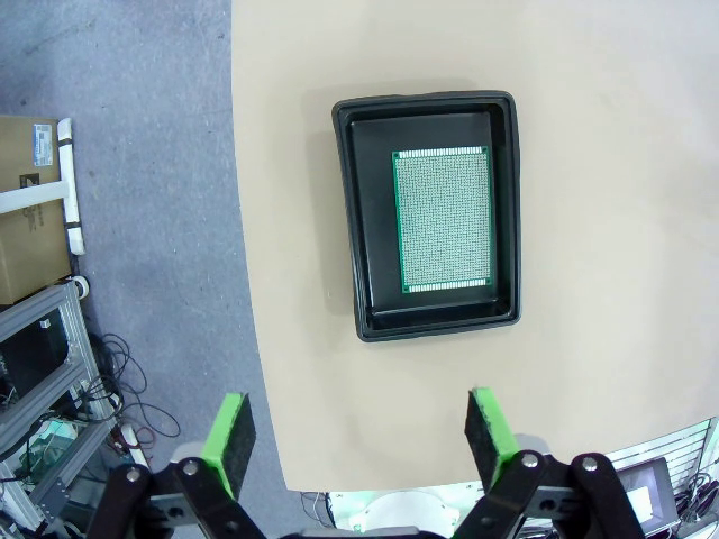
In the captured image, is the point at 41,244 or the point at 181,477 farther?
the point at 41,244

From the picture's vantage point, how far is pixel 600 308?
14.04 inches

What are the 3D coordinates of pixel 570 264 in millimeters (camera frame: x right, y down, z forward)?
(196, -10, 343)

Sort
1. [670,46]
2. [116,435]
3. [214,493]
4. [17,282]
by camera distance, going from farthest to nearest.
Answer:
[116,435]
[17,282]
[670,46]
[214,493]

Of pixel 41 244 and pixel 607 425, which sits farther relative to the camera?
pixel 41 244

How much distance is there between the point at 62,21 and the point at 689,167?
1760 millimetres

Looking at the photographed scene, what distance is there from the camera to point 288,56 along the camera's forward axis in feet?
0.954

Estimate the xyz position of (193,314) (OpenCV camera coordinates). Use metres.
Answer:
(-0.565, 0.136, 1.295)

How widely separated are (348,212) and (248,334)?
1.111 meters

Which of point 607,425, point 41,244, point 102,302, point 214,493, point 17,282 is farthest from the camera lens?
point 102,302

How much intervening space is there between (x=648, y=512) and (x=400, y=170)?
78.4cm

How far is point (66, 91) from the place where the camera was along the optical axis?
104.7 centimetres

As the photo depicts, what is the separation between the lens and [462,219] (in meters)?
0.329

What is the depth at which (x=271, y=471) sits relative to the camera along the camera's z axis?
1.507 metres

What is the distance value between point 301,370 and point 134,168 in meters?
1.115

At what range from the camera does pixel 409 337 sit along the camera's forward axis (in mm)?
331

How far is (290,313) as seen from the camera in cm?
35.5

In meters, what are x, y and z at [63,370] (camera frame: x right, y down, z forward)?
(-1.011, 0.324, 1.092)

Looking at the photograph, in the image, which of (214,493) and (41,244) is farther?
(41,244)

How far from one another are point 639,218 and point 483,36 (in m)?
0.228

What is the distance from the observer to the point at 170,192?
1169 millimetres

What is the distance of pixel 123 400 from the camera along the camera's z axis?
55.24 inches

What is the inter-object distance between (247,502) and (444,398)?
160.5 centimetres
